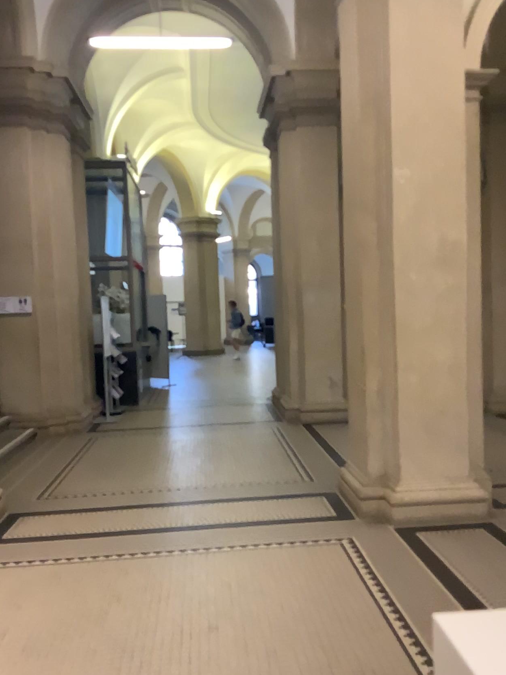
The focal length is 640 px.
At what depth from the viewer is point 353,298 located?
15.9 ft

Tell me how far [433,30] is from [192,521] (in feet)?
12.7

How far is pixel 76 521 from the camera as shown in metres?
4.66

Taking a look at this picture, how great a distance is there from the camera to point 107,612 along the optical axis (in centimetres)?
333

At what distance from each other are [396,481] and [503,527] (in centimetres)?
77

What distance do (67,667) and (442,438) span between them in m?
2.90

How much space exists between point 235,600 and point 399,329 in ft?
7.06

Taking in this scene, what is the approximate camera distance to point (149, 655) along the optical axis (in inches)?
115

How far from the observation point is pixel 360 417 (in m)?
4.93

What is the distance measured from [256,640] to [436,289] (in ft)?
8.74

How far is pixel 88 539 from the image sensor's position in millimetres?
4377

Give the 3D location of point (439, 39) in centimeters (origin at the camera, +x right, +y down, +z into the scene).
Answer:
(130, -207, 445)

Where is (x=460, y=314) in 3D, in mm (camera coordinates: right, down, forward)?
(1479, -168, 4547)

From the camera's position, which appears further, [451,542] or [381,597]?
[451,542]

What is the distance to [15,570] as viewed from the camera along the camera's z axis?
3913 mm

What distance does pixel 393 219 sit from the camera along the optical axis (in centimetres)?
448

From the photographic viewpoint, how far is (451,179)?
14.8 feet

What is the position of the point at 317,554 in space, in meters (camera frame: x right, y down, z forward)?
(0.41, 1.37, 4.02)

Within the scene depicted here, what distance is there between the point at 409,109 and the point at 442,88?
279 mm
